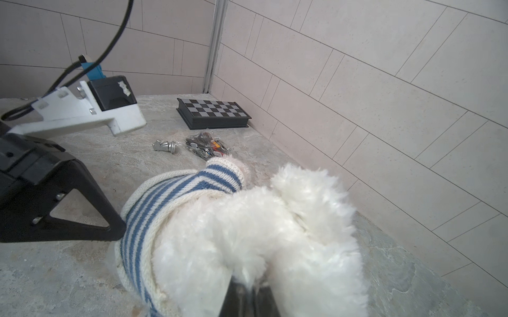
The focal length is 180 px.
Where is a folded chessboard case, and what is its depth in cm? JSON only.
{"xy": [214, 112], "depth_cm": 62.5}
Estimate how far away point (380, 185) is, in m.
0.531
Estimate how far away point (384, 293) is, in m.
0.384
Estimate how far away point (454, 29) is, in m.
0.369
